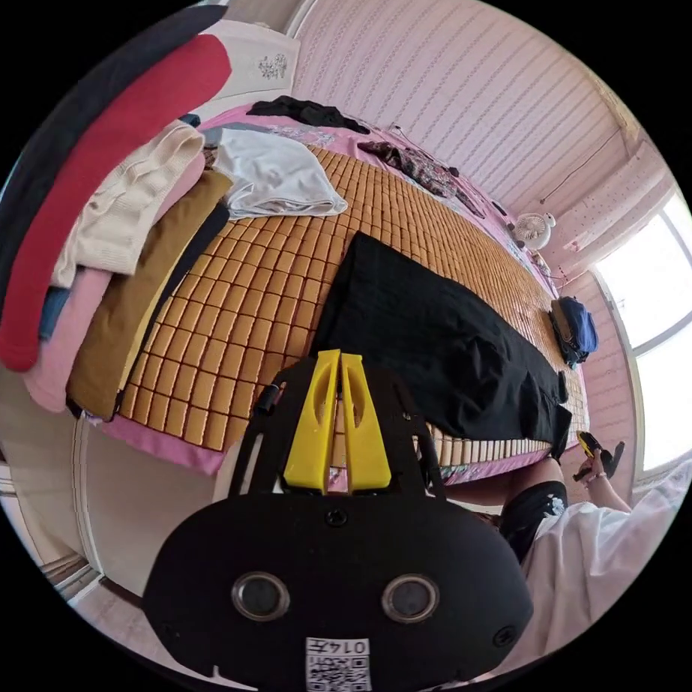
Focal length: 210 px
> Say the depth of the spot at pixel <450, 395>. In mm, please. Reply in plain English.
The distance from the camera to the spot at pixel <450, 395> is 282 mm.
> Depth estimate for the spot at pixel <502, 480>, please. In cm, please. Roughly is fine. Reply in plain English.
The spot at pixel <502, 480> sits 42 cm from the camera.
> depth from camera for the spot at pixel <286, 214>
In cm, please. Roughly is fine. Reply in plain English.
The spot at pixel <286, 214> appears at a camera distance of 30 cm.
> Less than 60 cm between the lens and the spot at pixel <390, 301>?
Yes.
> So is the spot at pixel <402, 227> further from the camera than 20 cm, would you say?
Yes.
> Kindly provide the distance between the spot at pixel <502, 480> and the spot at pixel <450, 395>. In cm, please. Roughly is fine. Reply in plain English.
The vector from the spot at pixel <502, 480> to the spot at pixel <450, 395> has a length of 45 cm.
